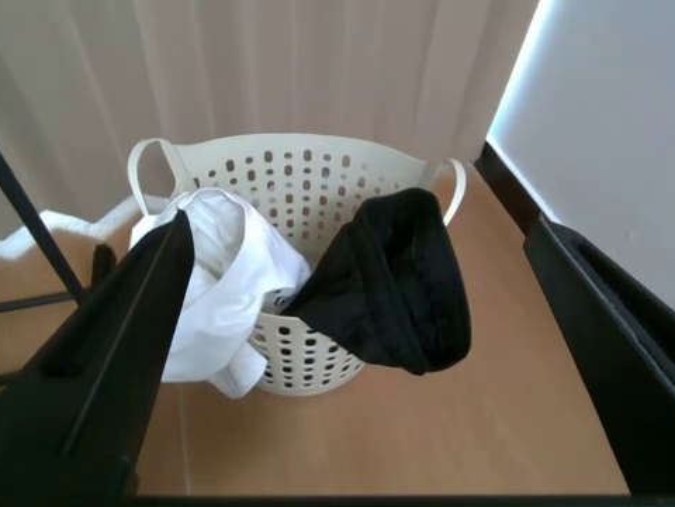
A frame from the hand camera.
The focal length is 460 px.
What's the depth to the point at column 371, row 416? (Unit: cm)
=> Estimated at 83 cm.
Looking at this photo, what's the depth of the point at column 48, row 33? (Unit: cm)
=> I'd estimate 76 cm.
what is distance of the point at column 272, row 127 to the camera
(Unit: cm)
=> I'd estimate 103 cm.
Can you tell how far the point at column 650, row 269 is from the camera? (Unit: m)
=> Around 0.86 m.
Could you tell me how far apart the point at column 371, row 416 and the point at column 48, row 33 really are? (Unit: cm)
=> Around 87 cm.
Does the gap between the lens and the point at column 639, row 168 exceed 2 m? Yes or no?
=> No.
